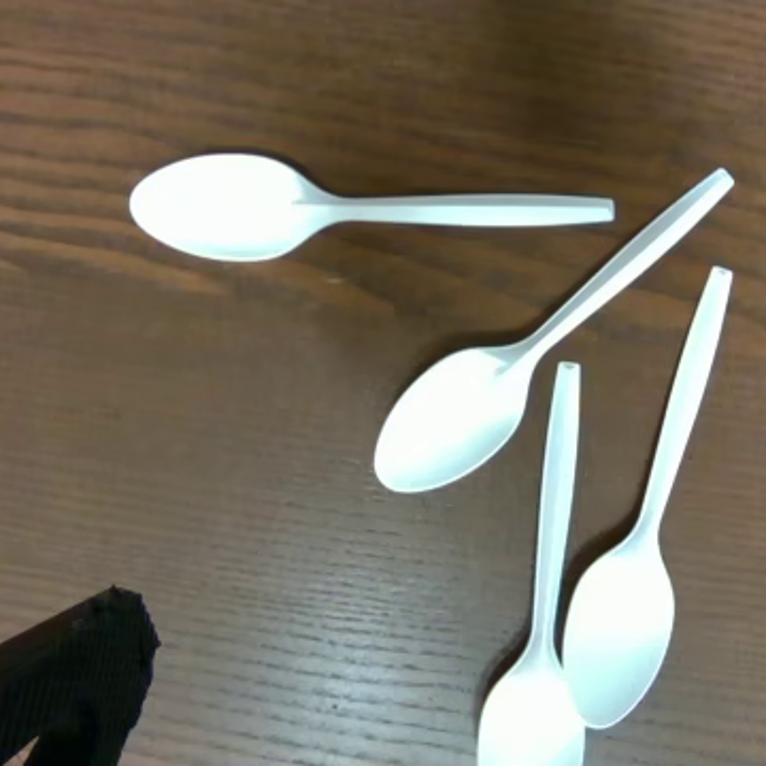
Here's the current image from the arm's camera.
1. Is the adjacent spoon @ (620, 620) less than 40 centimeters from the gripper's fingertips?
Yes
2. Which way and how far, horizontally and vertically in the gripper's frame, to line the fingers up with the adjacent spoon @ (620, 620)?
Right 5.5 centimeters / down 11.2 centimeters
